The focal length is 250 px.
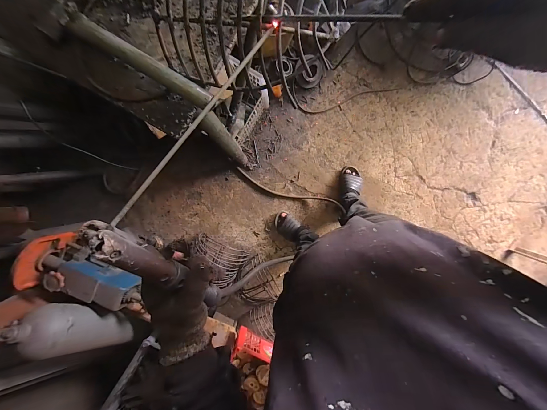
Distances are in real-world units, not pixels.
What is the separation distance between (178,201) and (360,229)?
1.088m

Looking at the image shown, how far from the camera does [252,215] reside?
4.111 ft

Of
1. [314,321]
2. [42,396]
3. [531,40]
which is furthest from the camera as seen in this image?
[42,396]

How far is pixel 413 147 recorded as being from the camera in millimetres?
1218

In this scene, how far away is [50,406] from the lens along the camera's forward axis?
0.957 metres

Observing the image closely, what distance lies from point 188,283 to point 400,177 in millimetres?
1206

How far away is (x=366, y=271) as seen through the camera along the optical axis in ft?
0.861

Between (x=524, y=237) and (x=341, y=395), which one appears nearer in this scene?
(x=341, y=395)

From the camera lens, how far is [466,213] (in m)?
1.231

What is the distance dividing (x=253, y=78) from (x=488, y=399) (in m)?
1.082

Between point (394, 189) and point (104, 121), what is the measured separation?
1415 millimetres

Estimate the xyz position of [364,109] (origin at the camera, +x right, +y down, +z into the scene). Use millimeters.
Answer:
(447, -471, 1208)

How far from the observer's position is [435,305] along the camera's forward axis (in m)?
0.192

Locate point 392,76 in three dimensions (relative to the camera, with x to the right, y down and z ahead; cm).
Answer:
(58.5, -63.5, 121.1)

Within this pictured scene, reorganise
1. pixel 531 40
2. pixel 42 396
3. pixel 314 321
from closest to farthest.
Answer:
1. pixel 531 40
2. pixel 314 321
3. pixel 42 396

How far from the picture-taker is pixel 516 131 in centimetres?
119.7

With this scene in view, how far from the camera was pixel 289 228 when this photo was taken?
119.3cm

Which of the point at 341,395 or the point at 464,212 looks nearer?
the point at 341,395

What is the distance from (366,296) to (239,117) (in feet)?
3.178

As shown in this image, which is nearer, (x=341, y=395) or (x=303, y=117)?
(x=341, y=395)

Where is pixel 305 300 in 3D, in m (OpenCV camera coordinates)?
(0.037, 0.109, 0.280)

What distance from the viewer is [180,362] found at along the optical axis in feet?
1.016

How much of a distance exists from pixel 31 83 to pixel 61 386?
1.199 metres
